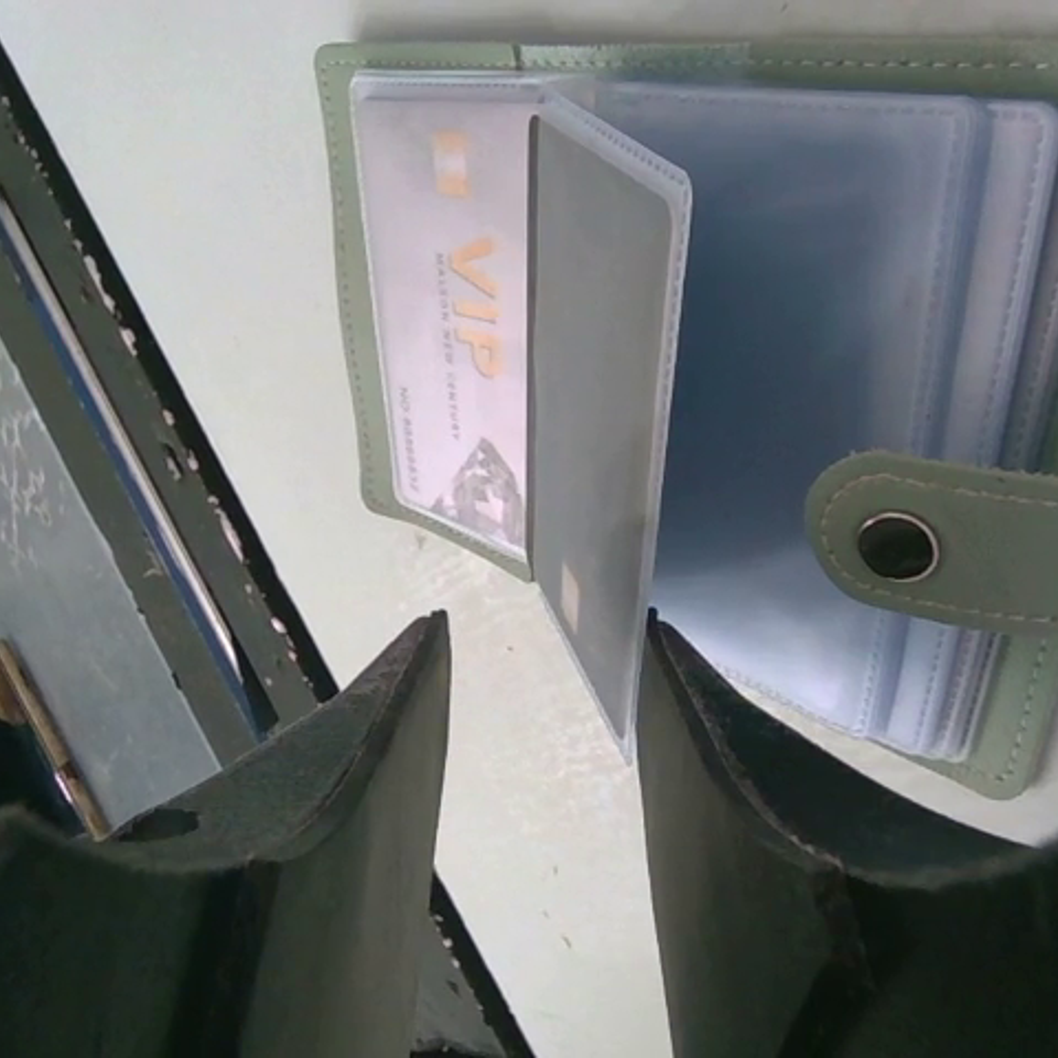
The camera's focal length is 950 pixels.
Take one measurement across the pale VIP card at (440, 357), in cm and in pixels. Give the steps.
Actual size ≈ 8.8 cm
Edge pixels: (436, 517), (447, 87)
Size in the image = √((447 - 436)² + (517 - 87)²) = 430 px
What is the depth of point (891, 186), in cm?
11.4
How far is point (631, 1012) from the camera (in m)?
0.251
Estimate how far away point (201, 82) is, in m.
0.238
